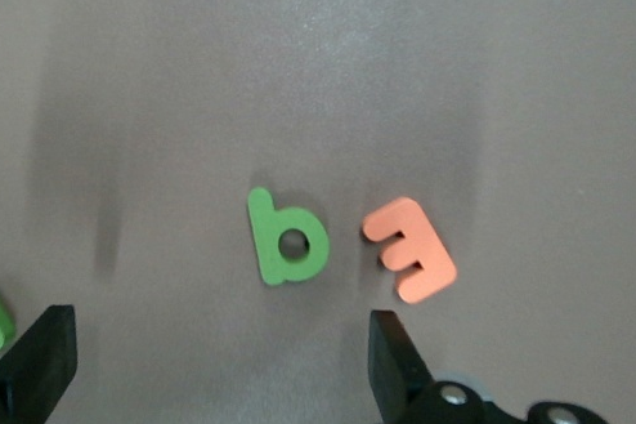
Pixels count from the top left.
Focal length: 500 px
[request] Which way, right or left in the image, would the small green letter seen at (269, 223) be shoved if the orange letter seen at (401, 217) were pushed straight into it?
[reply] left
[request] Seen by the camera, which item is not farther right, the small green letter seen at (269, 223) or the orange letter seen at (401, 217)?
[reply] the small green letter
